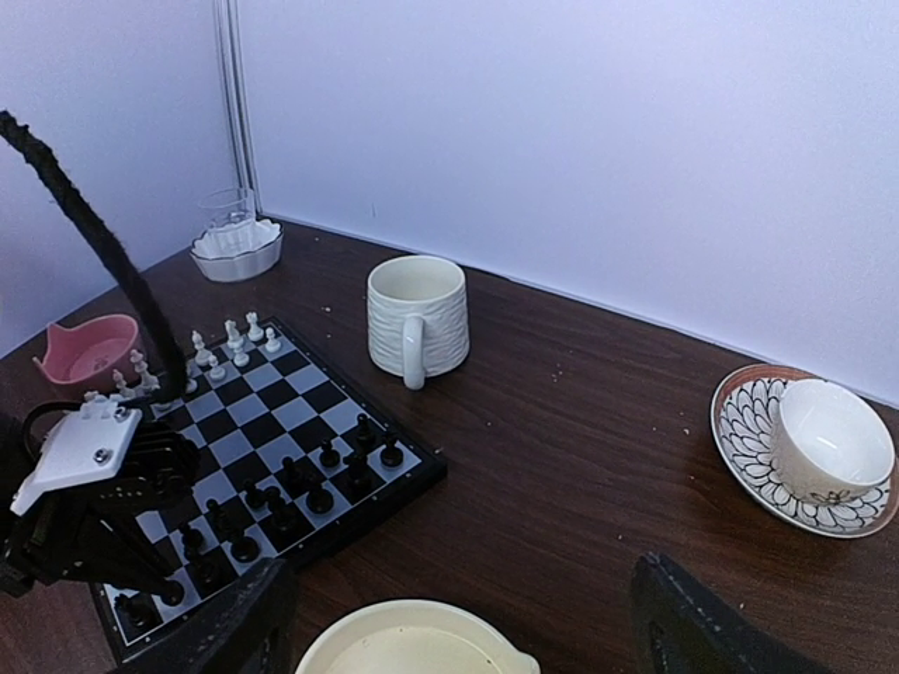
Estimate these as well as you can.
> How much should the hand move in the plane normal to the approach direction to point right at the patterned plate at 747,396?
27.8 centimetres to the right and 12.8 centimetres down
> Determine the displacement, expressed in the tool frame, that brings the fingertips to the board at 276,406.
16.0 centimetres to the left, 13.0 centimetres down and 27.3 centimetres forward
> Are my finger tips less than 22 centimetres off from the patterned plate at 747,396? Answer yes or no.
No
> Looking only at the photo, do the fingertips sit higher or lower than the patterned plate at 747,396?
Lower
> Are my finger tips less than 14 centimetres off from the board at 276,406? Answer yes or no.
No
